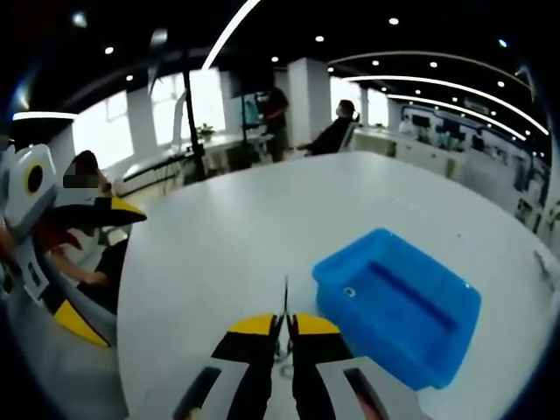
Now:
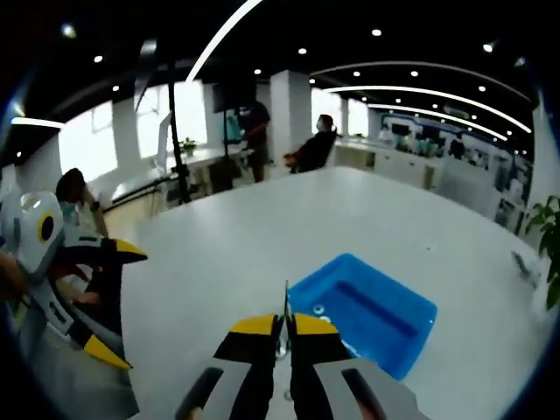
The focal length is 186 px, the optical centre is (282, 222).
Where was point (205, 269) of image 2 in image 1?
[216, 246]
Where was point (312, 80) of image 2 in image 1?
[331, 69]
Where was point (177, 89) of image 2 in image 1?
[192, 76]
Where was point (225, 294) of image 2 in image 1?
[237, 273]
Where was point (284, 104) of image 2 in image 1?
[303, 91]
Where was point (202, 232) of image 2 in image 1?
[216, 208]
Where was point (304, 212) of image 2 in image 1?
[328, 190]
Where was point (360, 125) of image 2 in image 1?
[380, 115]
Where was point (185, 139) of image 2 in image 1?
[202, 125]
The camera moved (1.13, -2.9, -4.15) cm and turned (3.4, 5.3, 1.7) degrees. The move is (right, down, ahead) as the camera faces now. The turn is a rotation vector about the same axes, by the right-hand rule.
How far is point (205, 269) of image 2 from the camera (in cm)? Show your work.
Same point in image 1: (216, 246)
Lens distortion: too large to triangulate
Depth by eye ~ 32.2 cm
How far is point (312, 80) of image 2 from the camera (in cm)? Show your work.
Same point in image 1: (331, 69)
Lens distortion: too large to triangulate
Depth by eye ~ 363.4 cm
